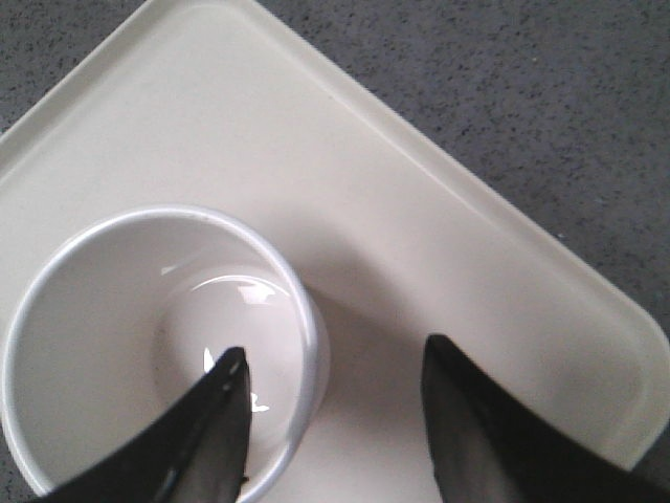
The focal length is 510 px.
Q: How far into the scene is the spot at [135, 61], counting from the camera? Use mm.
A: The depth is 273 mm.
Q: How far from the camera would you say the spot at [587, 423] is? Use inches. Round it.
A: 8 in or so.
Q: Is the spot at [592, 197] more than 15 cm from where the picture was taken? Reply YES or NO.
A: YES
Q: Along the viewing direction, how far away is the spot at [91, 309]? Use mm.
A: It's about 187 mm away.
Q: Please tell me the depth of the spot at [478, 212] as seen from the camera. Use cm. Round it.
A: I'd estimate 24 cm.
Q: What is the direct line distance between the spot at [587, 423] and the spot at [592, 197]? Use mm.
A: Around 98 mm, point to point.
